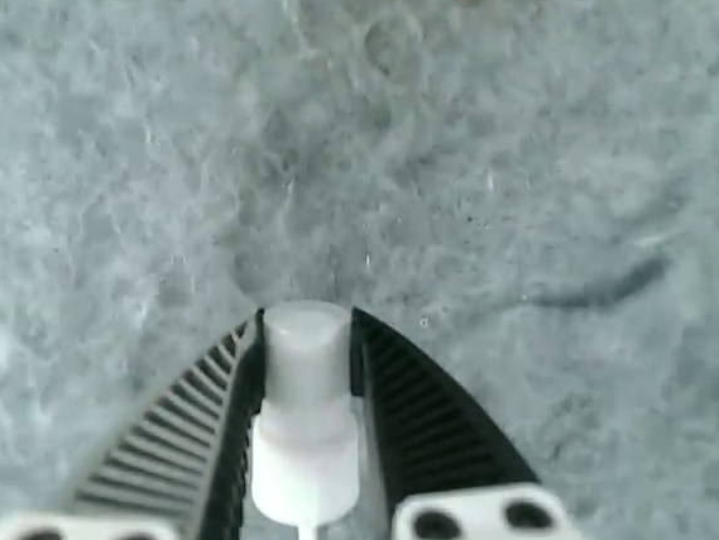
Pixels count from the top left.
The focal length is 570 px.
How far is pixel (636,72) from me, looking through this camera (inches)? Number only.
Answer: 6.5
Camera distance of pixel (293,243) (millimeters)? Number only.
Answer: 164
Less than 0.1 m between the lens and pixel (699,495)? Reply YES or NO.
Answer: NO.
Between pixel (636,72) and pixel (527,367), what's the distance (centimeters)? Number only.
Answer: 8.9
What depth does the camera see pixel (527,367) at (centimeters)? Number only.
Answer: 16.7
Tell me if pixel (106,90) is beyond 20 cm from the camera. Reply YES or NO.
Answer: NO.
